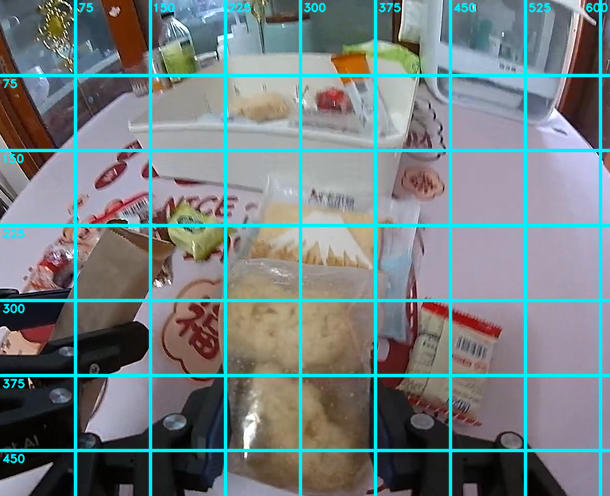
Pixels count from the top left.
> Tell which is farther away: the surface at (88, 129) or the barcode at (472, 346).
the surface at (88, 129)
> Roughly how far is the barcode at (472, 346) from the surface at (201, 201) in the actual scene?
about 11.8 inches
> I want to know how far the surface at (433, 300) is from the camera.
about 9.3 inches
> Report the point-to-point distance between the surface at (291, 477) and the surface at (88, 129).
about 31.3 inches
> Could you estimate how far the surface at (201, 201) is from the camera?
about 13.1 inches
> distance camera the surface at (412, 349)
about 7.9 inches
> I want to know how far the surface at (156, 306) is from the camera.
about 9.8 inches
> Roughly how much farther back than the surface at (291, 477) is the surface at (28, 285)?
about 8.1 inches
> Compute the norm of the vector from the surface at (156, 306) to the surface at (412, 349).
about 8.4 inches
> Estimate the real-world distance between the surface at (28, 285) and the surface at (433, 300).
about 18.2 inches
